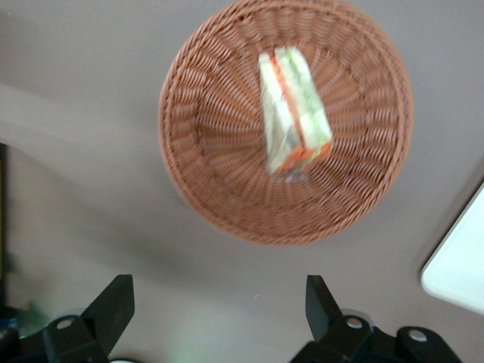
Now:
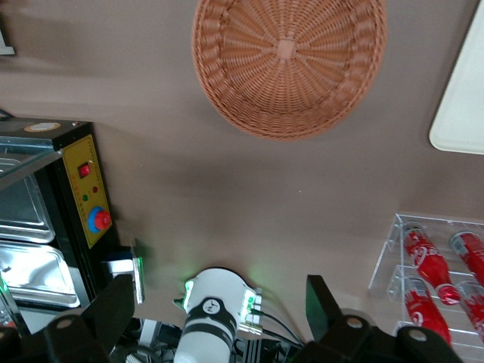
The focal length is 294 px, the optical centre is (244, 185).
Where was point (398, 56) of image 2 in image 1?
[409, 176]
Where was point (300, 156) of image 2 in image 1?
[266, 257]
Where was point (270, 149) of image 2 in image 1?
[232, 239]
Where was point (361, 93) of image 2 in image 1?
[360, 213]
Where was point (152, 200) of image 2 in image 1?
[65, 260]
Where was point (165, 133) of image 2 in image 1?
[102, 185]
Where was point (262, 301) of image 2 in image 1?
out of view
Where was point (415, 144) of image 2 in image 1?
[403, 277]
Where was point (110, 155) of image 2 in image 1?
[22, 191]
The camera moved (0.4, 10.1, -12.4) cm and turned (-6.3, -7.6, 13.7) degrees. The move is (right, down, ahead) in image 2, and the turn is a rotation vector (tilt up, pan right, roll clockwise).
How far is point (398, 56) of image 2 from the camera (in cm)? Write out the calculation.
Same point in image 1: (409, 176)
Lens distortion: small
Corrected for the turn = (409, 176) rotated by (6.3, 7.6, -13.7) degrees = (456, 93)
Disparity in x = 456 − 398 = 58 px
Pixels from centre = 456 − 244 = 212 px
Depth = (focal length × move right − pixels from centre × move ahead) / disparity = (294 × 0.4 − 212 × (-12.4)) / 58 = (117.6 − (-2628.8)) / 58 = 2746.4 / 58 = 47.4 cm
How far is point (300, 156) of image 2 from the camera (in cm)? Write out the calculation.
Same point in image 1: (266, 257)
Lens distortion: small
Corrected for the turn = (266, 257) rotated by (6.3, 7.6, -13.7) degrees = (317, 213)
Disparity in y = 213 − 156 = 57 px
Pixels from centre = 213 − 185 = 28 px
Depth = (focal length × move down − pixels from centre × move ahead) / disparity = (294 × 10.1 − 28 × (-12.4)) / 57 = (2969.4 − (-347.2)) / 57 = 3316.6 / 57 = 58.2 cm
